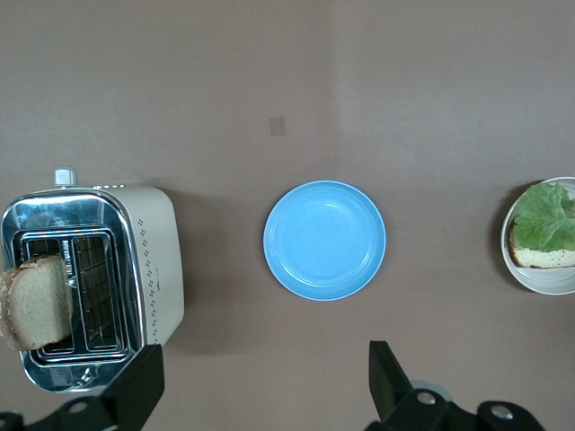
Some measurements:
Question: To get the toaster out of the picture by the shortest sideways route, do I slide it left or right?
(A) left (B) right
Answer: A

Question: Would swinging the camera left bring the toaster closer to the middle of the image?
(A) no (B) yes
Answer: B

